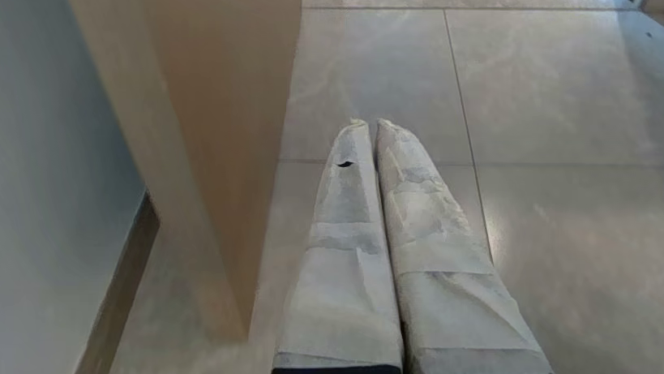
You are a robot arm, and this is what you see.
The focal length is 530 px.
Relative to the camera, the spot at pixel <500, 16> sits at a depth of 146 centimetres.
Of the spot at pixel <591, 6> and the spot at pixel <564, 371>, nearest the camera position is the spot at pixel <564, 371>.
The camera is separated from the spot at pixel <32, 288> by 62 centimetres.
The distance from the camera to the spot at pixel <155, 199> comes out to 56 centimetres.
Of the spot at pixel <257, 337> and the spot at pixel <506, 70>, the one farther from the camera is the spot at pixel <506, 70>.
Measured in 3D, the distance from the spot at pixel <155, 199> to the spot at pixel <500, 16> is 122 centimetres.
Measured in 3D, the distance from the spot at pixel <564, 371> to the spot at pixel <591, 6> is 112 centimetres.
